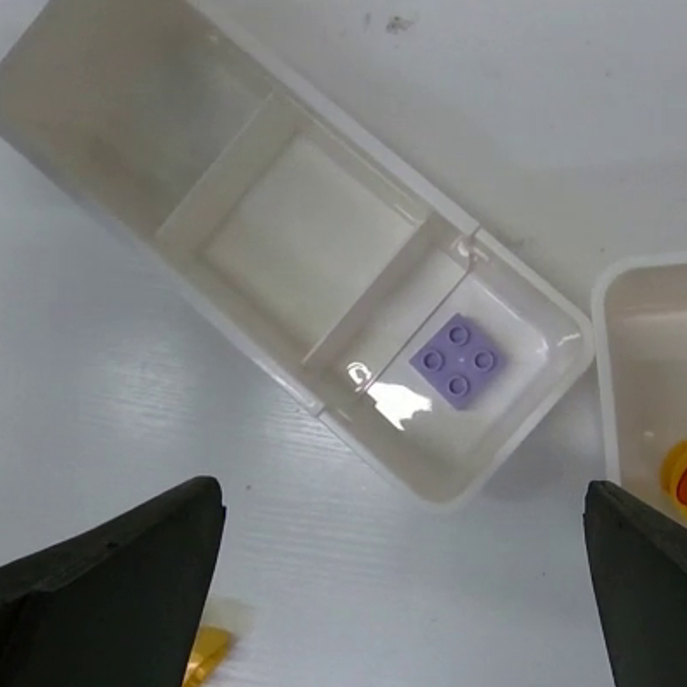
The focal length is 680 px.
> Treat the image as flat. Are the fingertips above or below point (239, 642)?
Above
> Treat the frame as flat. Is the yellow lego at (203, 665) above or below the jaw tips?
Below
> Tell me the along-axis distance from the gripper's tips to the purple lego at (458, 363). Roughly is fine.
~13 cm
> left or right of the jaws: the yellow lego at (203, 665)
Left
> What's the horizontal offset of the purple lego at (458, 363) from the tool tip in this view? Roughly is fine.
2 cm to the right
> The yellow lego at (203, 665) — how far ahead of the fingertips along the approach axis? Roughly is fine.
~3 cm
